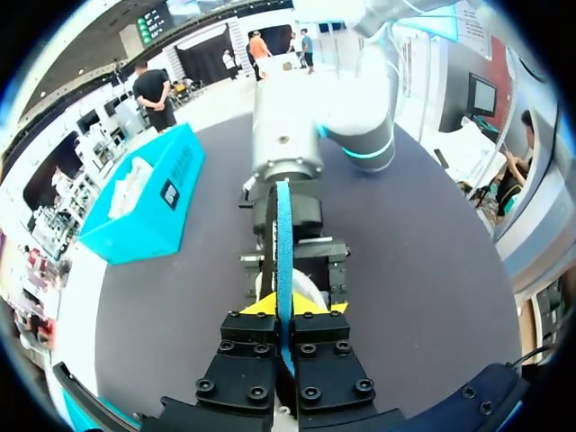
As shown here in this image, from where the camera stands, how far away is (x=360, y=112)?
0.203 metres

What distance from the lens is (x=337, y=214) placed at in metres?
0.329

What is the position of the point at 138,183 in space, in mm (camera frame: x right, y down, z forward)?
(-424, -107, 417)

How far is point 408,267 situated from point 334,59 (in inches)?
213.59

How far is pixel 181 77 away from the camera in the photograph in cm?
438.4

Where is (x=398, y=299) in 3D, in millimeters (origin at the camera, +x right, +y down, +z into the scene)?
(159, 112, 220)

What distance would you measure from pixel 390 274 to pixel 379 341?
0.332 feet

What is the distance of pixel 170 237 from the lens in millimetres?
331

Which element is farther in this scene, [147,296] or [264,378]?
[147,296]

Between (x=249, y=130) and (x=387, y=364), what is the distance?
0.723m

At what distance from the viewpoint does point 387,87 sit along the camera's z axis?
0.769ft

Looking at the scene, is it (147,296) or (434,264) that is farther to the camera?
(147,296)

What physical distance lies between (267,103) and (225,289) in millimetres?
291

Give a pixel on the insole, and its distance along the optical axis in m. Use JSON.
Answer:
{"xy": [283, 234], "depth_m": 0.092}

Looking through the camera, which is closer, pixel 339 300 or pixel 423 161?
pixel 339 300

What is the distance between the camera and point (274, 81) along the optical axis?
23.5 cm

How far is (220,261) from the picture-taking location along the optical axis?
1.038 feet

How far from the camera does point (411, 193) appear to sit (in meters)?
0.323
